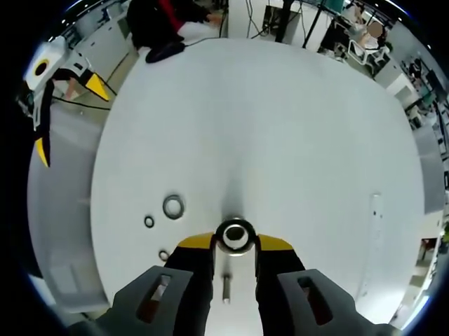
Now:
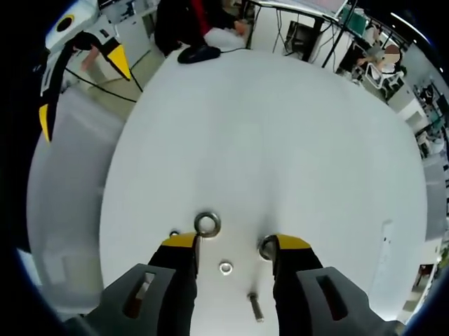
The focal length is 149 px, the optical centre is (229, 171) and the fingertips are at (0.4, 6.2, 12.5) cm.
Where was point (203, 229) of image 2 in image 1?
[170, 212]
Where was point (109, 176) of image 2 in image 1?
[93, 184]
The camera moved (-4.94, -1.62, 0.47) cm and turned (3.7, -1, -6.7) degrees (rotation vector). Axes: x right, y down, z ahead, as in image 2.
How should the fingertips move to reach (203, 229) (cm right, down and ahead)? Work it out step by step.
Same point in image 1: (170, 212)
Lens distortion: too large to triangulate
Estimated depth ≈ 18.3 cm
Right of the camera ≈ -3.4 cm
Down from the camera ≈ 7.7 cm
Offset = (right, down, depth) - fingertips = (-3.4, 7.7, 18.3) - (0.4, 6.2, 12.5) = (-3.8, 1.5, 5.8) cm
Between the fingers? no
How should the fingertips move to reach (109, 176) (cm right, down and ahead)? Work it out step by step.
Same point in image 1: (93, 184)
Lens distortion: too large to triangulate
Estimated depth ≈ 20.3 cm
Right of the camera ≈ -21.4 cm
Down from the camera ≈ 1.0 cm
Offset = (right, down, depth) - fingertips = (-21.4, 1.0, 20.3) - (0.4, 6.2, 12.5) = (-21.8, -5.2, 7.8) cm
Between the fingers? no
